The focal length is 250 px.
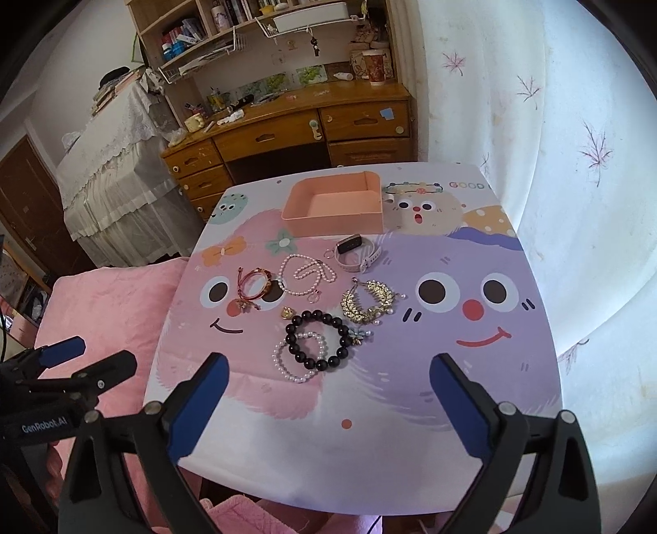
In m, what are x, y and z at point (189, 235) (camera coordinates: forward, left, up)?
(1.355, 0.864, 0.293)

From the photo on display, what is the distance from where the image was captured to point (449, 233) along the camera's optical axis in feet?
1.28

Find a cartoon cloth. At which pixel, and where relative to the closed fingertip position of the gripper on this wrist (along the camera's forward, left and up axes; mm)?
(411,464), offset (93, -92, -172)

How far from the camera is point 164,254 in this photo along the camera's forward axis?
147.7 centimetres

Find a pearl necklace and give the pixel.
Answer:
(304, 273)

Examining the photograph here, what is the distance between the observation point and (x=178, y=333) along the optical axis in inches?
15.50

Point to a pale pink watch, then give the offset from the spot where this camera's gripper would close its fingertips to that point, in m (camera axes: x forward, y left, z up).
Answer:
(355, 253), offset (0.278, -0.041, 0.085)

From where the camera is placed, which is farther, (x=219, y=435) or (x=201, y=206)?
(x=201, y=206)

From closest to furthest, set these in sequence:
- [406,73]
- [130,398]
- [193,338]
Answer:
[193,338]
[130,398]
[406,73]

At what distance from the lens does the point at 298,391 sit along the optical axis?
302 millimetres

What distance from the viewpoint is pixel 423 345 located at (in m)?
0.30

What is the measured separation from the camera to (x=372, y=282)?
1.198ft

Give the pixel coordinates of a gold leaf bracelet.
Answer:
(370,304)

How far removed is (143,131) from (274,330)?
4.496 ft

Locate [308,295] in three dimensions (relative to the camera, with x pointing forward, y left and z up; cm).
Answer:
(38.1, 3.1, -1.9)

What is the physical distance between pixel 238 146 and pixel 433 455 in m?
1.19

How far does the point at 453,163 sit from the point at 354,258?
375 millimetres

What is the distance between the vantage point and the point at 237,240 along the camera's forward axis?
0.49m

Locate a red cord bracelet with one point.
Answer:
(253, 288)

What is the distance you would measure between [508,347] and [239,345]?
38.6 centimetres

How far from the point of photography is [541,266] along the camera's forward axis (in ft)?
0.93

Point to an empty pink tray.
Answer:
[337, 208]

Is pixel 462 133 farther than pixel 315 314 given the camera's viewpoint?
Yes
